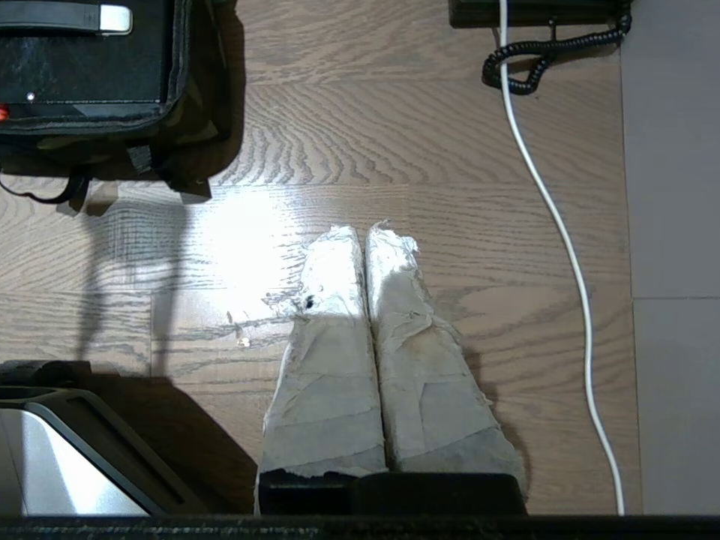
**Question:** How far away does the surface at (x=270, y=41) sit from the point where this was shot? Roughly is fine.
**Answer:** Roughly 62 cm from the viewpoint.

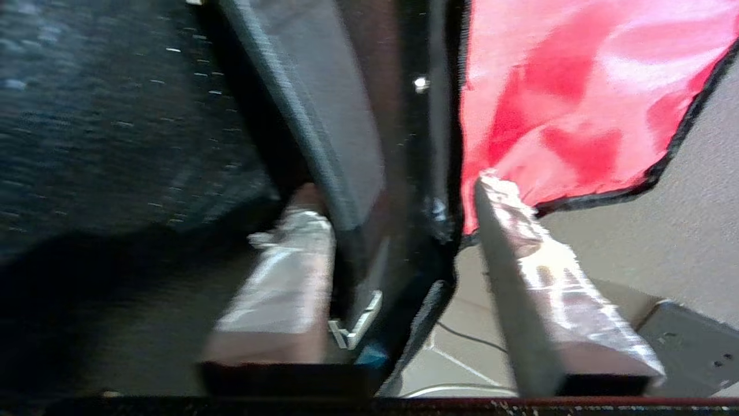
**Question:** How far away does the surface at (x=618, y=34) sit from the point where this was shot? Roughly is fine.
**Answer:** Roughly 19 cm from the viewpoint.

